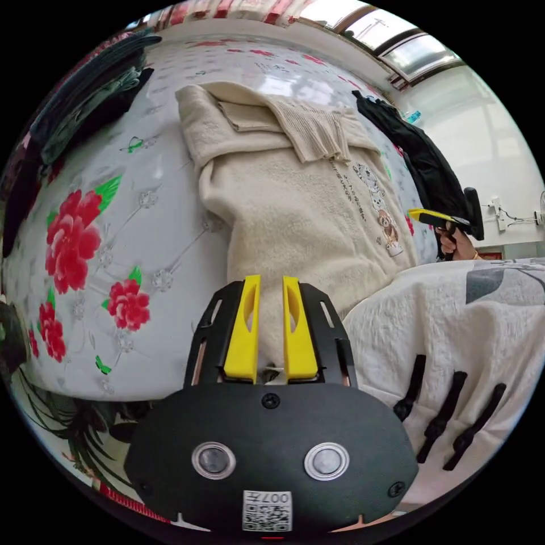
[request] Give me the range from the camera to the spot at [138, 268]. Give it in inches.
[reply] 7.1 inches.
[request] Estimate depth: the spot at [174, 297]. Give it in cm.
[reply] 19.7 centimetres.
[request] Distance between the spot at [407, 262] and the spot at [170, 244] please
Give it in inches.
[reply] 21.8 inches.
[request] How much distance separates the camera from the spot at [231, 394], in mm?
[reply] 47 millimetres.
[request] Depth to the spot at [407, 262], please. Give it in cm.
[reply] 35.8 centimetres.
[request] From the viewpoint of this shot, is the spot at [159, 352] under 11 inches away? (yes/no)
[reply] Yes.
